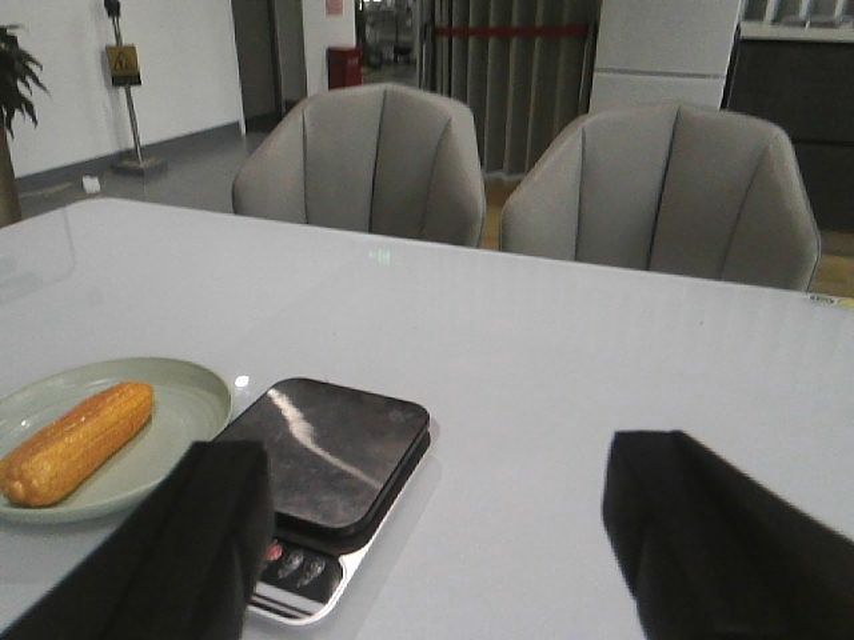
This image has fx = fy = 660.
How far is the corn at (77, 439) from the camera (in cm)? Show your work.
True size ≈ 4.7 cm
Edge pixels: (59, 417), (98, 466)
Size in the image = √((98 - 59)² + (466 - 417)²) = 63 px
Distance from the camera = focal length · true size / size in the image = 660 · 4.7 / 63 = 49.2 cm
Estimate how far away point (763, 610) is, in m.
0.072
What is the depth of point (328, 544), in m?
0.401
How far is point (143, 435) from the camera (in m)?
0.529
